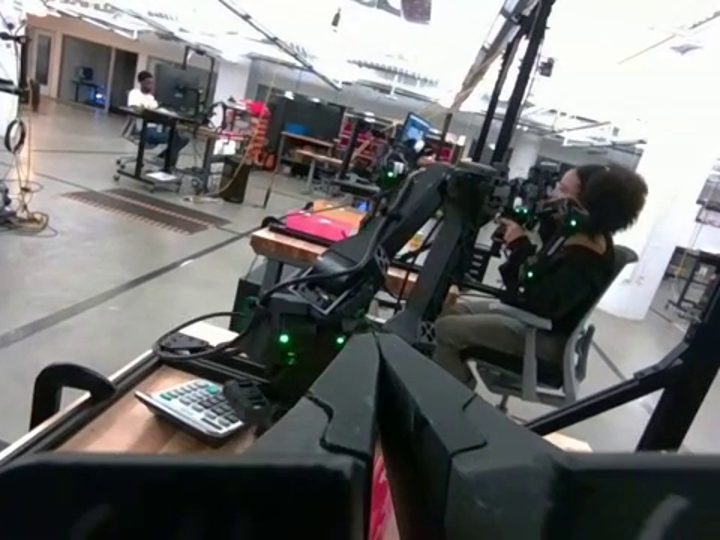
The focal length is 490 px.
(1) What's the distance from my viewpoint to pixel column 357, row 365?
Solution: Its depth is about 0.3 feet.
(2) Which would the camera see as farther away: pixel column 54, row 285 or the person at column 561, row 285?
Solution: Farther: pixel column 54, row 285
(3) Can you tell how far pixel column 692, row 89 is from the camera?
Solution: That's 14.2 feet.
